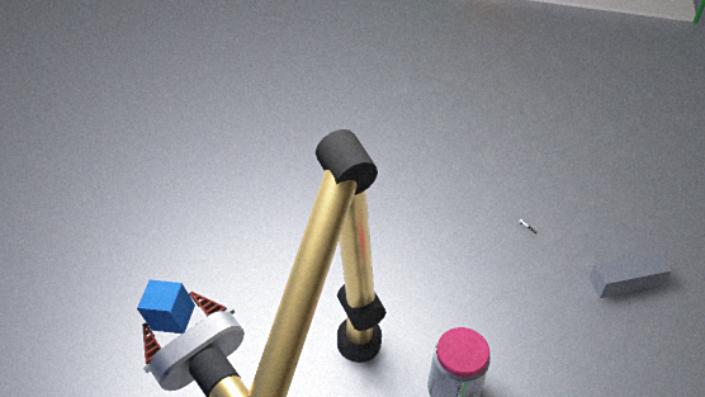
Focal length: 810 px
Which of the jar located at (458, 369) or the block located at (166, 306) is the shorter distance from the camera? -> The block
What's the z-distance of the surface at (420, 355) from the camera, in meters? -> About 1.38 metres
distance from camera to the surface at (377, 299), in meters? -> About 1.28 metres
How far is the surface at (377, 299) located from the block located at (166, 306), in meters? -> About 0.36 metres
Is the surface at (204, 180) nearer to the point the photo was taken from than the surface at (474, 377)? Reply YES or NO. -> NO
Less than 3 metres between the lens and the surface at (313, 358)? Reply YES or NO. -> YES
